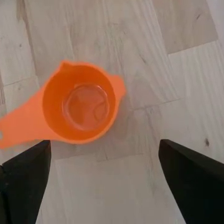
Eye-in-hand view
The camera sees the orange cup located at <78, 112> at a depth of 21.1 centimeters.
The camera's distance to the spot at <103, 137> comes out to 20.9 centimeters.
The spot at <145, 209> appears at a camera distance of 19.9 centimeters.
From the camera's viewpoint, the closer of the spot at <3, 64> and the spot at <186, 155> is the spot at <186, 155>.
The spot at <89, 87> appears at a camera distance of 21.1 centimeters.
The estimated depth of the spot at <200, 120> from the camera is 20.1 centimeters.
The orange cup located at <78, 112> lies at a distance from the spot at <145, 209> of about 11.7 centimeters.
